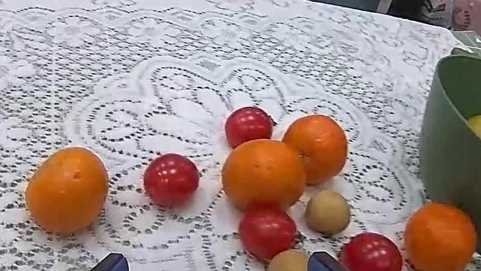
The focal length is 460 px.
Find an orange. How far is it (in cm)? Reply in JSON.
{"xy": [66, 190], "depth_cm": 20.7}
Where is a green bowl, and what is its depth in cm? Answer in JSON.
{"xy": [464, 174], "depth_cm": 24.7}
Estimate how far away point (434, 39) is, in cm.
59.1
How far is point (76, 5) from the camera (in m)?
0.431
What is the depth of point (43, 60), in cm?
34.6
